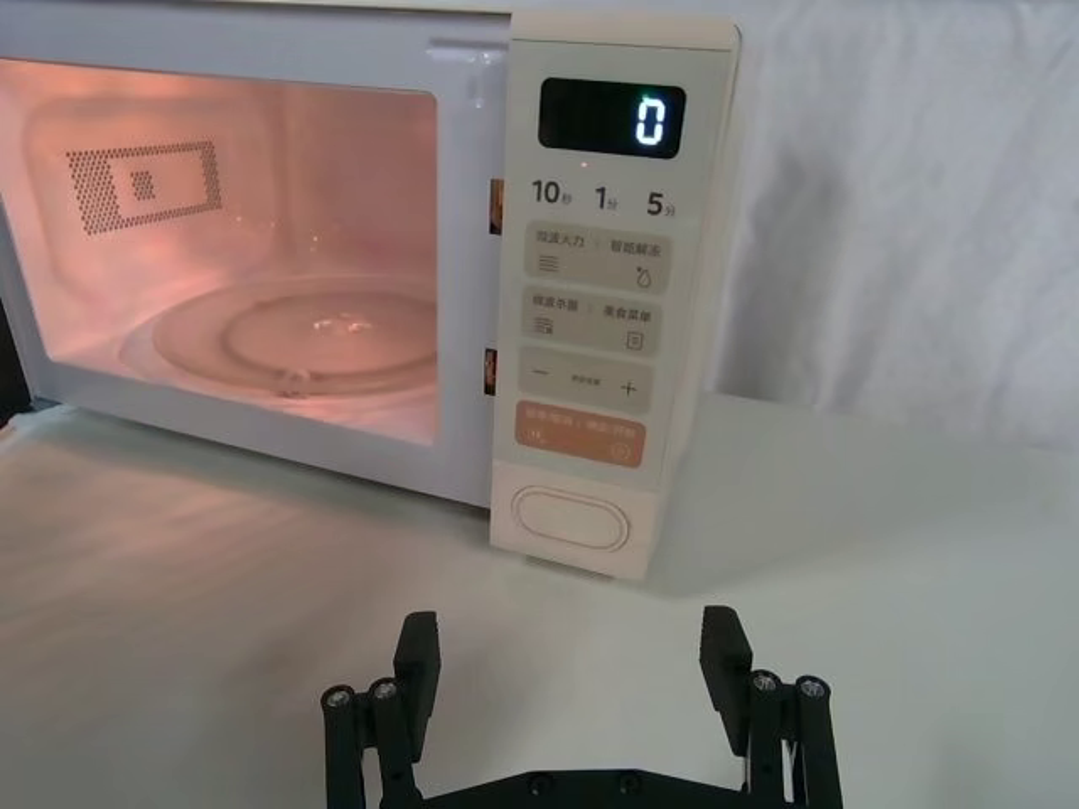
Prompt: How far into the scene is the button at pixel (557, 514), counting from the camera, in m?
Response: About 0.316 m

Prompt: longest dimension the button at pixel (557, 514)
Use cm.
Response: About 5.6 cm

